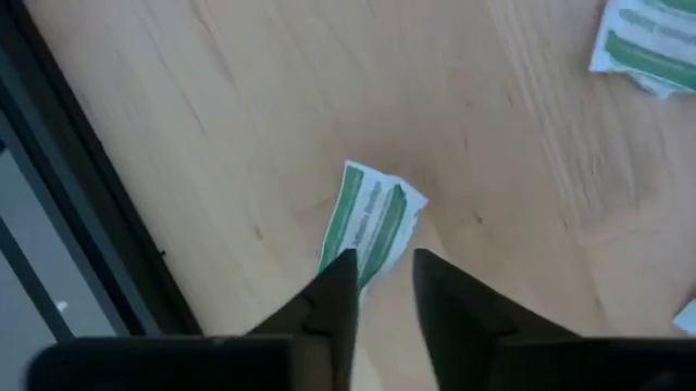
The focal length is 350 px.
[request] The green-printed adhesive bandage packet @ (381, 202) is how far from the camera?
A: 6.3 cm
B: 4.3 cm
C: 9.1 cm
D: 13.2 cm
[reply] D
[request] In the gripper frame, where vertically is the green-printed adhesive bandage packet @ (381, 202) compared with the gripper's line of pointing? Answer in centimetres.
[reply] 0.9 cm up
